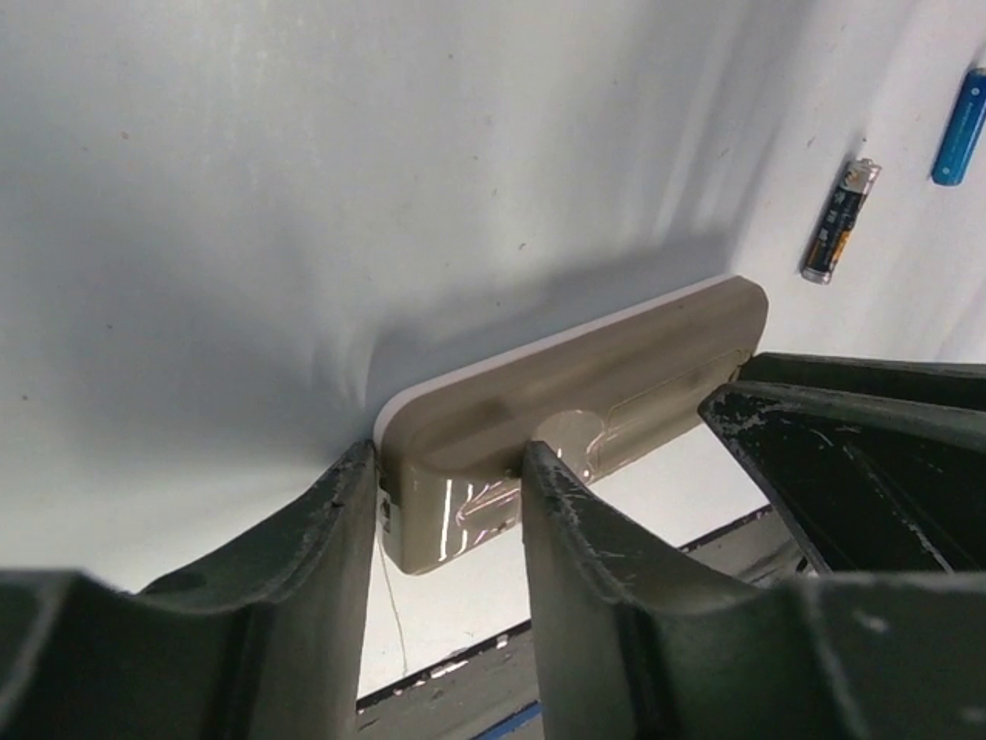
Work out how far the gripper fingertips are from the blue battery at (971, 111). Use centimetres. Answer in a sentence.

From the end effector fingertips to the blue battery at (971, 111) it is 24.7 centimetres.

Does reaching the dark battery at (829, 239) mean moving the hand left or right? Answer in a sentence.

Relative to my fingers, the dark battery at (829, 239) is on my right.

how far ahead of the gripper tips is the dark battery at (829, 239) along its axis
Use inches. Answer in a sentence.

In the pointing direction, the distance still to close between the jaws and the dark battery at (829, 239) is 3.9 inches.

